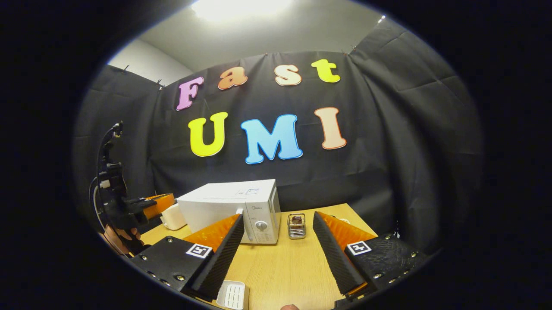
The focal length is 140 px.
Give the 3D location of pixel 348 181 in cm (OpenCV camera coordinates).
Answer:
(43.3, 16.4, 75.7)

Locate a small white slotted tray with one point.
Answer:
(232, 295)

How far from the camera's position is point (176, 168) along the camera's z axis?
2.785ft

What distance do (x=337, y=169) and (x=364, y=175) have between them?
0.639 feet

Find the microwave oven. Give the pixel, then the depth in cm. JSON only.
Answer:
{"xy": [233, 206], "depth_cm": 43.8}

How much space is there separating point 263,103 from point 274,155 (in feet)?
1.266

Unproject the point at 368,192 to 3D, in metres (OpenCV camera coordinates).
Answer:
(0.581, 0.252, 0.723)

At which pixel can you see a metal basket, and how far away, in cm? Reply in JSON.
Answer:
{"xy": [296, 226], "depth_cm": 48.7}

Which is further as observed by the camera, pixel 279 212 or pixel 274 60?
pixel 274 60

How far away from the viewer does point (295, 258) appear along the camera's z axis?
350mm

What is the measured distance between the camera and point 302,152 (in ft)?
2.626

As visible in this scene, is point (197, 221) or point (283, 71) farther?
point (283, 71)

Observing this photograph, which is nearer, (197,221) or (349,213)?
(197,221)

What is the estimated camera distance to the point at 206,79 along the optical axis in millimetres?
862

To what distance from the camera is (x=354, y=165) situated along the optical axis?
2.485ft

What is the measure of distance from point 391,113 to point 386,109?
7.1 cm

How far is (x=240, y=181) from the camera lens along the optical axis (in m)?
0.820

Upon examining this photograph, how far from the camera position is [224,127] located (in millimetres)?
833

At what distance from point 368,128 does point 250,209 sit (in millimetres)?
849

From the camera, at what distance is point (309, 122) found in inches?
31.62
